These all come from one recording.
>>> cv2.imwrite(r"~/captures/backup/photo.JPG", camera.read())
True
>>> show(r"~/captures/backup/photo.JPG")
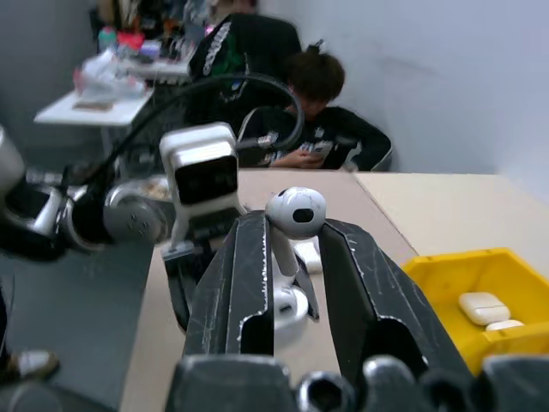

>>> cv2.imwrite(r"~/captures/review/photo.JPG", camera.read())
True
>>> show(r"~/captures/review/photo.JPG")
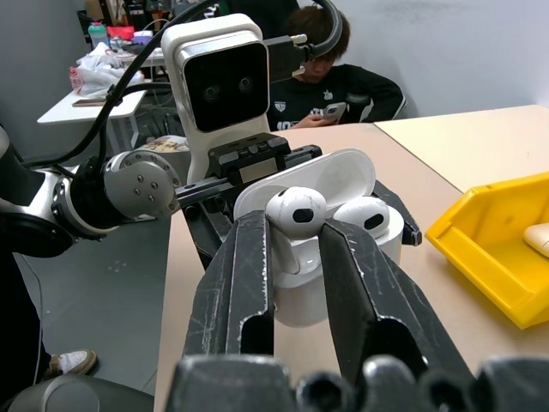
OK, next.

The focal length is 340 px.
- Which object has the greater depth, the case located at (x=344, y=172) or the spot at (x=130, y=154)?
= spot at (x=130, y=154)
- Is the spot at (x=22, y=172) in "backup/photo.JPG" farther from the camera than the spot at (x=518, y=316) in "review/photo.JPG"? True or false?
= True
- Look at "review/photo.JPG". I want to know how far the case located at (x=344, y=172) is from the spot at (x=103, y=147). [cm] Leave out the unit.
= 22.1
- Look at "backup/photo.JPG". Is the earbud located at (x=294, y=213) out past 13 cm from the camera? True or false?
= False
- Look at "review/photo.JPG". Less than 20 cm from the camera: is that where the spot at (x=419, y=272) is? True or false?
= False
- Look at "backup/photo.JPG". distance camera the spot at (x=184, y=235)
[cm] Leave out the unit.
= 23.4
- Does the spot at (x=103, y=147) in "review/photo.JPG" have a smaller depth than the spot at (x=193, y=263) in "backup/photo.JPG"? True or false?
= False
